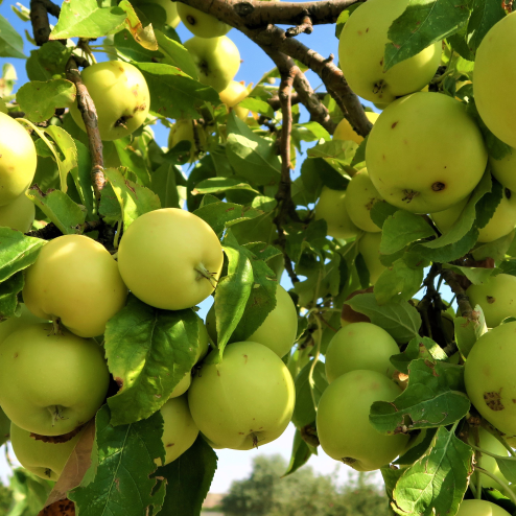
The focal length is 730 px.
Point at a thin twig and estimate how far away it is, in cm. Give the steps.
Position in the image: (89, 127)
Endpoints: (73, 56), (98, 209)
Size in the image = sqrt((98 - 73)**2 + (209 - 56)**2) = 155 px
Actual size ~ 8.8 cm
Distance from the camera = focal length * actual size / size in the image = 730 * 8.8 / 155 = 41.4 cm
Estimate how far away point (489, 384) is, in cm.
36.6
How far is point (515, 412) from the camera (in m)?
0.365
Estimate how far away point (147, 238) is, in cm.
30.8
